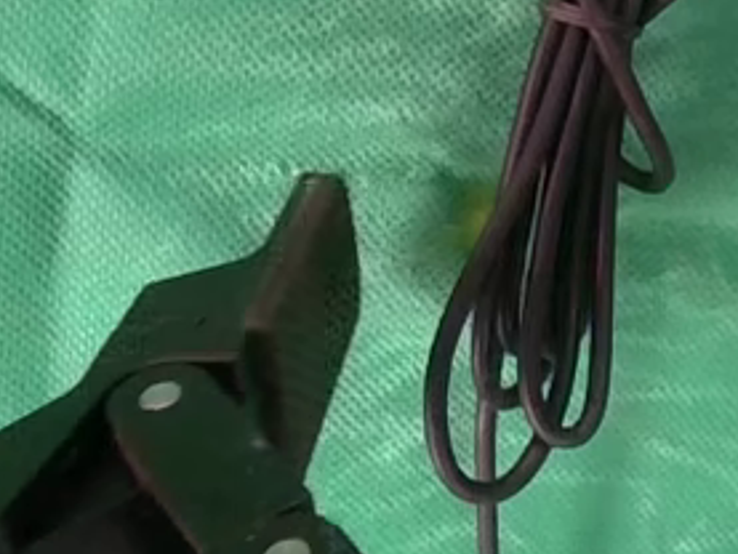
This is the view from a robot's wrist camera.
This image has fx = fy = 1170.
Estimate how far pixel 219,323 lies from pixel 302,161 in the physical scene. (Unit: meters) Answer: 0.052
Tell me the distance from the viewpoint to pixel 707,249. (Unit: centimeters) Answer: 17.8
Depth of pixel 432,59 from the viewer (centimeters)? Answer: 16.5
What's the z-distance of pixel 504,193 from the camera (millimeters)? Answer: 161
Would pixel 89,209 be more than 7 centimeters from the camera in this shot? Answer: Yep
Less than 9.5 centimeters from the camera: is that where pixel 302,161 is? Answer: Nope
